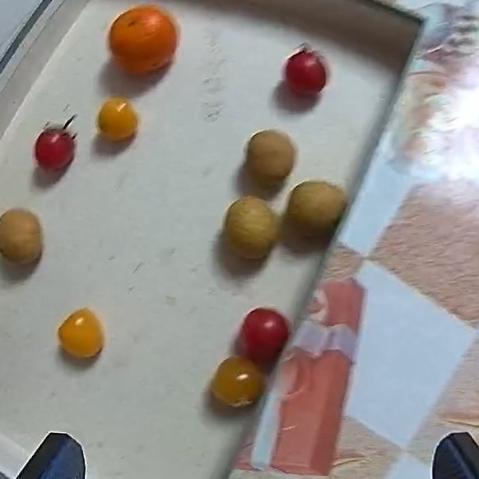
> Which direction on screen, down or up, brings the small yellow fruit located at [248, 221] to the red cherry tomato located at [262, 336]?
down
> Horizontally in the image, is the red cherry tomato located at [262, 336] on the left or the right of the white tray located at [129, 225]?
right
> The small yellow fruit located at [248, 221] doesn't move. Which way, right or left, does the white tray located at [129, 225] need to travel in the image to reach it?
right
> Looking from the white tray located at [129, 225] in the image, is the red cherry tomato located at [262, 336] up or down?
down
